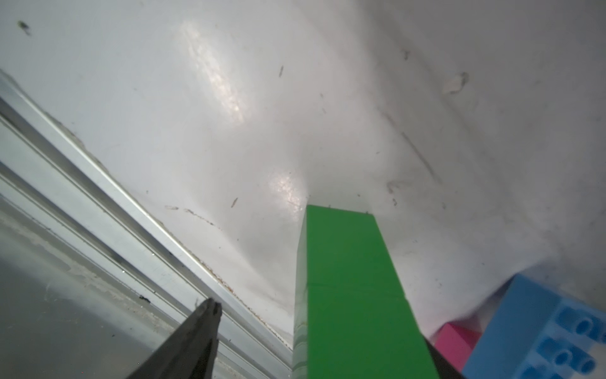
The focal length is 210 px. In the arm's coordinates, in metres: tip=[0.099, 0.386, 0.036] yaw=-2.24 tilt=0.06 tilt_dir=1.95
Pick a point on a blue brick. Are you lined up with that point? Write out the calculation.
Blue brick: pixel (540, 331)
Spot straight below the gripper: (297, 265)
Error right in the image ≈ 0.113 m
Error up in the image ≈ -0.010 m
Image right, in the arm's axes = (cos(yaw), sin(yaw)) = (cos(-2.24), sin(-2.24)) = (-0.620, -0.784)
Image up, in the arm's axes = (-sin(yaw), cos(yaw)) = (0.784, -0.620)
Move = error right × image right + error up × image up = 0.113 × (-0.620, -0.784) + (-0.010) × (0.784, -0.620) = (-0.078, -0.082) m
New position = tip + move = (0.099, 0.386) + (-0.078, -0.082) = (0.021, 0.304) m
Distance to move = √((-0.078)² + (-0.082)²) = 0.113 m
Lined up (within 0.02 m)? 0.113 ≥ 0.02, so no
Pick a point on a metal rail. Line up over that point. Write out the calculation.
Metal rail: pixel (98, 203)
Spot straight below the gripper: (297, 265)
Error right in the image ≈ -0.100 m
Error up in the image ≈ 0.033 m
Image right, in the arm's axes = (cos(yaw), sin(yaw)) = (cos(-2.24), sin(-2.24)) = (-0.620, -0.784)
Image up, in the arm's axes = (-sin(yaw), cos(yaw)) = (0.784, -0.620)
Move = error right × image right + error up × image up = -0.100 × (-0.620, -0.784) + 0.033 × (0.784, -0.620) = (0.088, 0.058) m
New position = tip + move = (0.099, 0.386) + (0.088, 0.058) = (0.187, 0.444) m
Distance to move = √(0.088² + 0.058²) = 0.105 m
Lined up before the move (within 0.02 m)? 0.105 ≥ 0.02, so no
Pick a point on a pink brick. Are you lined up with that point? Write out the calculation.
Pink brick: pixel (455, 345)
Spot straight below the gripper: (297, 265)
Error right in the image ≈ 0.099 m
Error up in the image ≈ -0.053 m
Image right, in the arm's axes = (cos(yaw), sin(yaw)) = (cos(-2.24), sin(-2.24)) = (-0.620, -0.784)
Image up, in the arm's axes = (-sin(yaw), cos(yaw)) = (0.784, -0.620)
Move = error right × image right + error up × image up = 0.099 × (-0.620, -0.784) + (-0.053) × (0.784, -0.620) = (-0.103, -0.045) m
New position = tip + move = (0.099, 0.386) + (-0.103, -0.045) = (-0.004, 0.341) m
Distance to move = √((-0.103)² + (-0.045)²) = 0.112 m
Lined up (within 0.02 m)? 0.112 ≥ 0.02, so no
